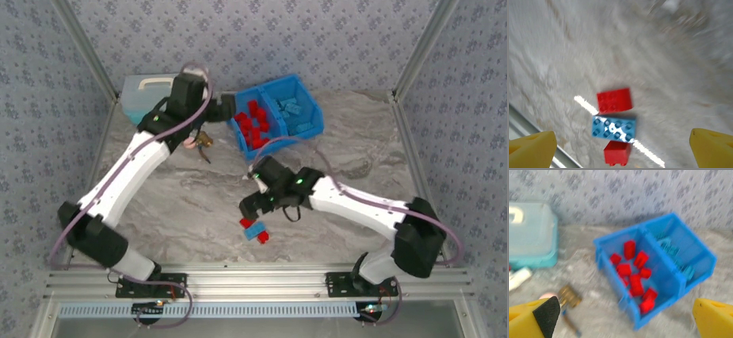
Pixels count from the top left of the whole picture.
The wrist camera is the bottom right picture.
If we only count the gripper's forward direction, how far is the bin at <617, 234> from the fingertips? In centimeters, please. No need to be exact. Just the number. 29
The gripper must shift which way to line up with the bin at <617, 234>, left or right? left
